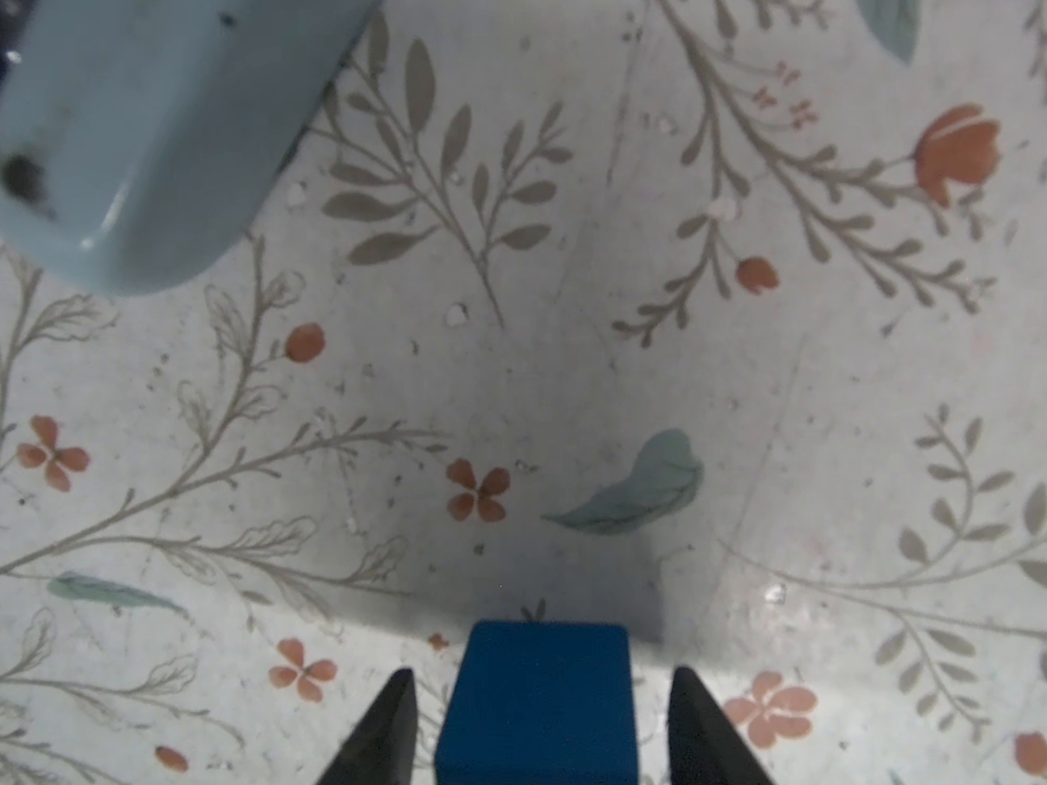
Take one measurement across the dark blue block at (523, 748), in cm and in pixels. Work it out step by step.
Actual size ~ 2.9 cm
Edges: (437, 748), (636, 748)
Size in pixels = 636 - 437 = 199 px
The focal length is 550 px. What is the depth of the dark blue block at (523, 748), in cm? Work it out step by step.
Depth = focal length * actual size / size in pixels = 550 * 2.9 / 199 = 8.0 cm
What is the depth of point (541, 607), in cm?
10.3
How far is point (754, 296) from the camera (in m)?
0.085
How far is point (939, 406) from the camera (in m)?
0.087
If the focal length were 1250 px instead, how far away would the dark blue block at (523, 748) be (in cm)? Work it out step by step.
Depth = focal length * actual size / size in pixels = 1250 * 2.9 / 199 = 18.2 cm
